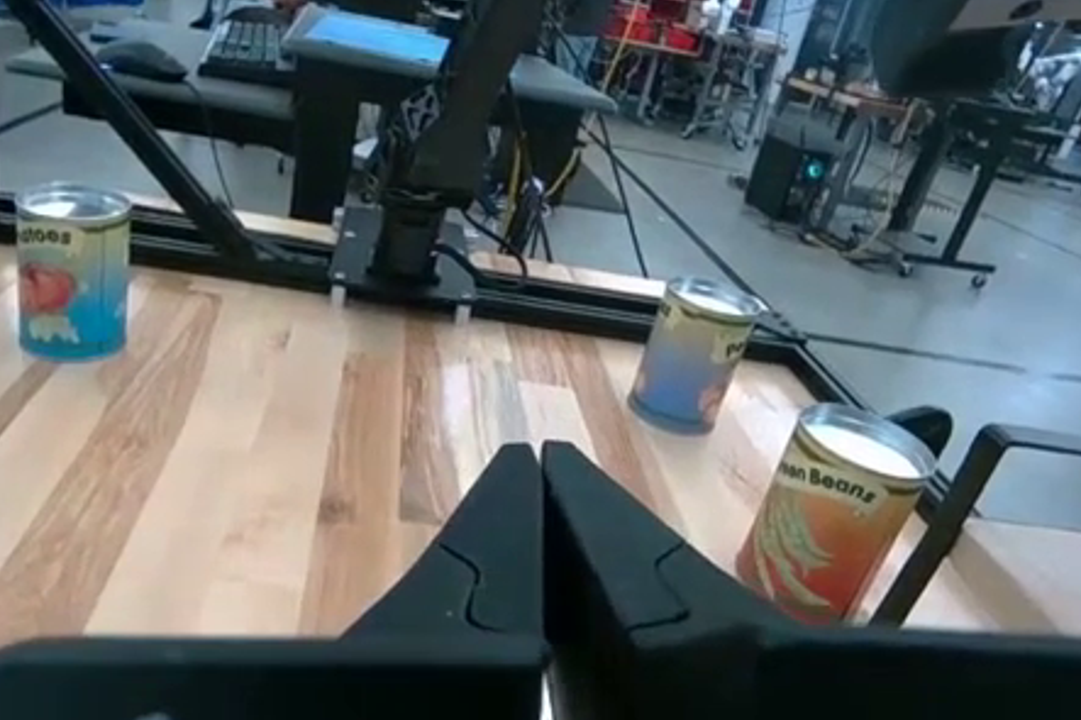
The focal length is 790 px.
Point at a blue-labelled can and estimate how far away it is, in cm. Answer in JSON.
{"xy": [74, 218], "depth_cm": 48.3}
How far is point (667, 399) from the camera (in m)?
0.583
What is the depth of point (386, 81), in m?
1.045
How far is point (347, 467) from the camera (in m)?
0.470
